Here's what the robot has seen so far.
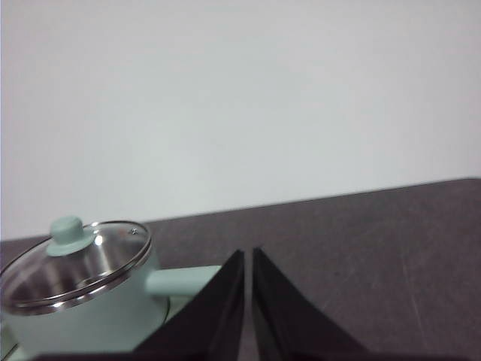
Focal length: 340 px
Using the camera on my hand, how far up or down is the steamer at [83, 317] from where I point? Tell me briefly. Go 15.5 cm down.
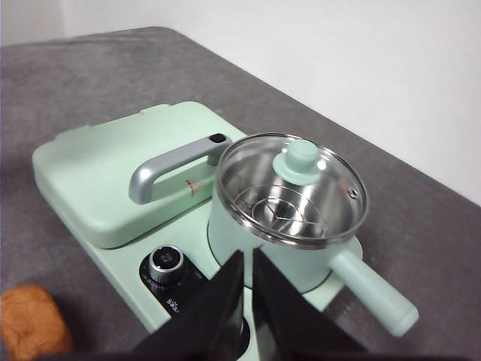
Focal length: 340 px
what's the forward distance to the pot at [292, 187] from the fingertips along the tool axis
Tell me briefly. 21.4 cm more.
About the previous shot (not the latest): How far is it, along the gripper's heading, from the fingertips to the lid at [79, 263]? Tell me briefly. Roughly 17.9 cm ahead of the tips.
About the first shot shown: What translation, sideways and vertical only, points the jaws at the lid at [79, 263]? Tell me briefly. Approximately 16.5 cm to the left and 12.7 cm down.
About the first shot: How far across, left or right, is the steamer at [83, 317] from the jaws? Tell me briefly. Close to 14.8 cm to the left.
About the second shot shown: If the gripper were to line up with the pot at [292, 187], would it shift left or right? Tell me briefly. Easy: right.
